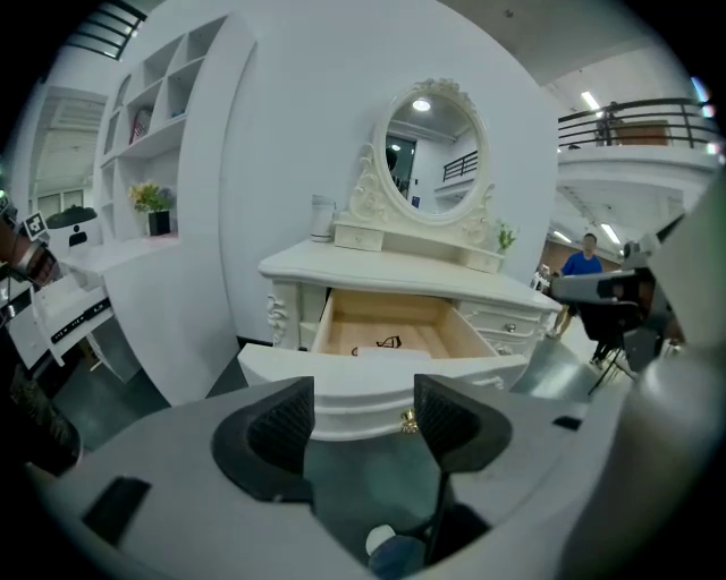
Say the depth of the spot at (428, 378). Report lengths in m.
0.082 m
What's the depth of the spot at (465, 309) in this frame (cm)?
41.5 cm
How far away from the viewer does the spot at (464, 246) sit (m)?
0.623 m
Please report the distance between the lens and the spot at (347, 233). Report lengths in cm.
58.6 cm
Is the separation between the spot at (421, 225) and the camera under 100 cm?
yes
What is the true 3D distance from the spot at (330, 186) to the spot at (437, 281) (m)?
0.589 m
